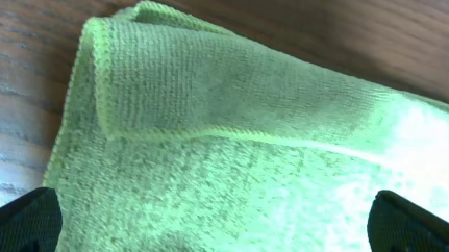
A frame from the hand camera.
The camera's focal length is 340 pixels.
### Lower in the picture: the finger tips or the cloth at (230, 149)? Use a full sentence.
The finger tips are lower in the picture.

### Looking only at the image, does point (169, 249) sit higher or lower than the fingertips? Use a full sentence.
In the image, point (169, 249) appears lower than the fingertips.

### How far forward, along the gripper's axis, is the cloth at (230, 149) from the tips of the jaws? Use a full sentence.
The axial distance from the jaws to the cloth is 4.4 centimetres.

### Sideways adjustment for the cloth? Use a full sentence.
The lateral move that lines the hand up with the cloth is 0.9 centimetres to the right.

